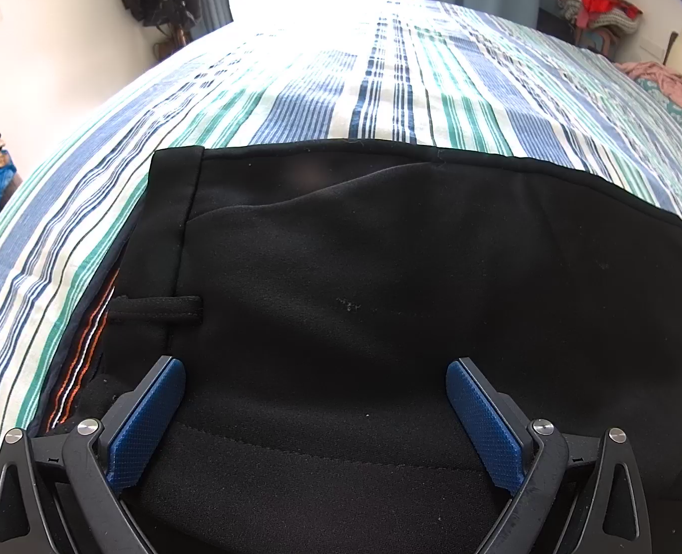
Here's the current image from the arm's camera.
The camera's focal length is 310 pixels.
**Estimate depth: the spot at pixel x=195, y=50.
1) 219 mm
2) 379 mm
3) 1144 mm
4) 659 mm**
2

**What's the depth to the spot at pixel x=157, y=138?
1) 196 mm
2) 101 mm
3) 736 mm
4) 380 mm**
1

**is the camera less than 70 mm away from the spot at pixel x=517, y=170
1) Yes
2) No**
2

